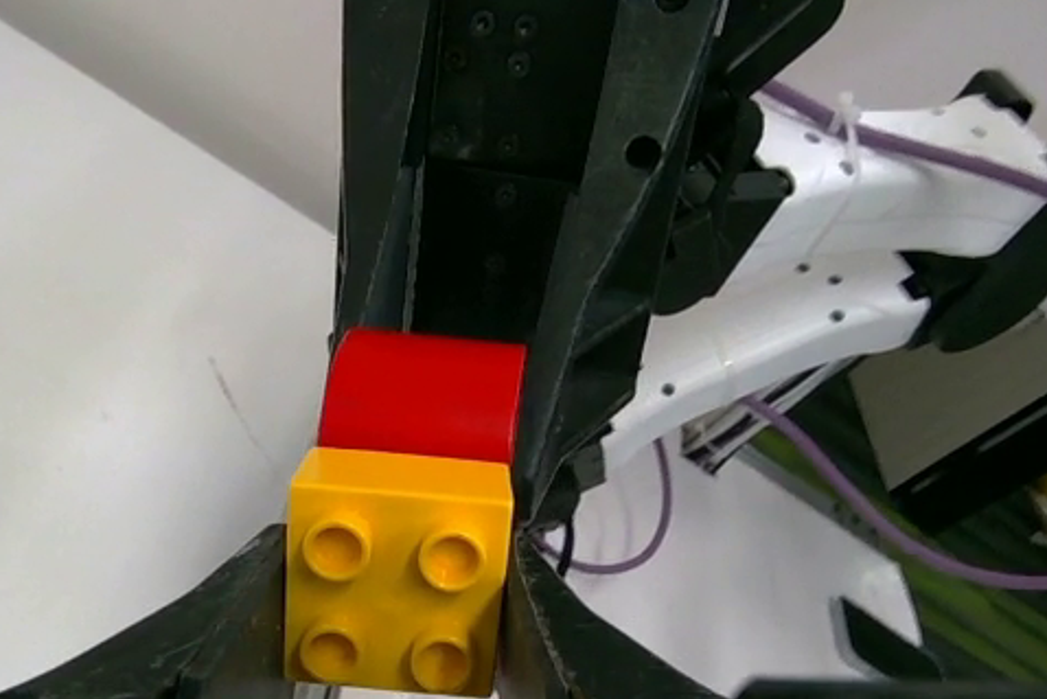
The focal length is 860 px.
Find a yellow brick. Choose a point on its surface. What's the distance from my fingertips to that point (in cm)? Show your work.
Where the fingertips would meet: at (396, 553), depth ≈ 14.9 cm
Yellow brick: at (395, 535), depth ≈ 12.1 cm
Forward = object depth - fingertip depth = 12.1 - 14.9 = -2.8 cm
Right of the fingertips ≈ 0.1 cm
Down from the fingertips ≈ -0.6 cm
Total distance = √(forward² + right² + down²) = √((-2.8)² + 0.1² + (-0.6)²) = 2.9 cm
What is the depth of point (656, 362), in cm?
47.9
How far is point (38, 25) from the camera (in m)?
0.690
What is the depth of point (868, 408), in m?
3.620
